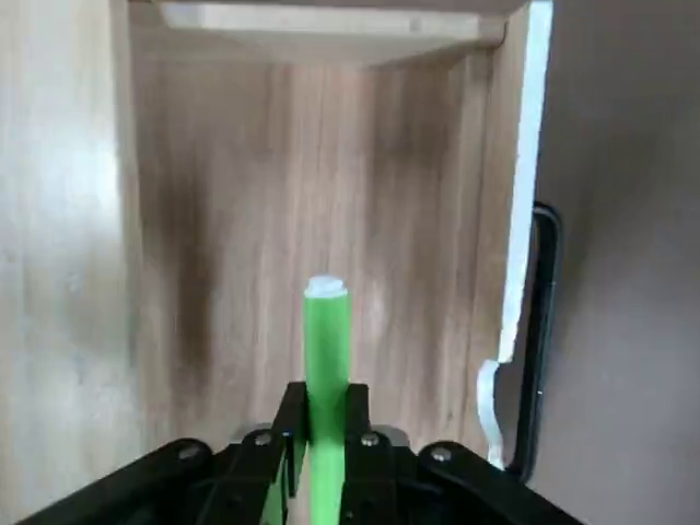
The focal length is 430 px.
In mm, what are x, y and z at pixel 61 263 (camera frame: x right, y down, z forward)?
(-102, -2, 147)

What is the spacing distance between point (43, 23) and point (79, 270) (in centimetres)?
7.9

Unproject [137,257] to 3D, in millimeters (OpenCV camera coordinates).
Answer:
(-78, -4, 153)

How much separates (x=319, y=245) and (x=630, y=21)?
0.987 feet

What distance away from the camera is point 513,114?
174 millimetres

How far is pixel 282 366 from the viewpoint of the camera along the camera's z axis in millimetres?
245

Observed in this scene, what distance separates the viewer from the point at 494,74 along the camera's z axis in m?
0.187

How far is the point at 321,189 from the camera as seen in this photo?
0.228 metres

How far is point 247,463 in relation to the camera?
99mm

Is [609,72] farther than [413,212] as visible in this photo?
Yes

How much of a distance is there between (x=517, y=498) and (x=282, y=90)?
0.203 metres

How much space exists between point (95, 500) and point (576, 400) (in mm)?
405

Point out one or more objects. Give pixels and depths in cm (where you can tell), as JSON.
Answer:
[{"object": "black wire handle", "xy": [541, 338]}, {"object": "pulled-out light-wood drawer", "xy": [219, 219], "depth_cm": 22.7}]

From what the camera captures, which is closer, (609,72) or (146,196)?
(146,196)

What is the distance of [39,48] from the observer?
5.23 inches

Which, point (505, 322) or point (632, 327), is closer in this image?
point (505, 322)

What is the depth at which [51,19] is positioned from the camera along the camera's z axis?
0.132m

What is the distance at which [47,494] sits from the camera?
0.164 m
